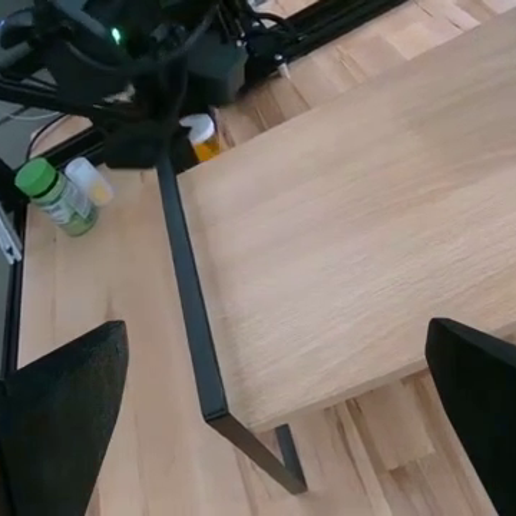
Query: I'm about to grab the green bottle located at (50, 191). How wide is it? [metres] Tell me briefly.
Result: The green bottle located at (50, 191): about 0.044 m.
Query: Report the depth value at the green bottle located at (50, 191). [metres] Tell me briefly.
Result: The depth is 0.540 m.
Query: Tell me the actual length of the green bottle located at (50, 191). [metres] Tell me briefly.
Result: 0.105 m or so.
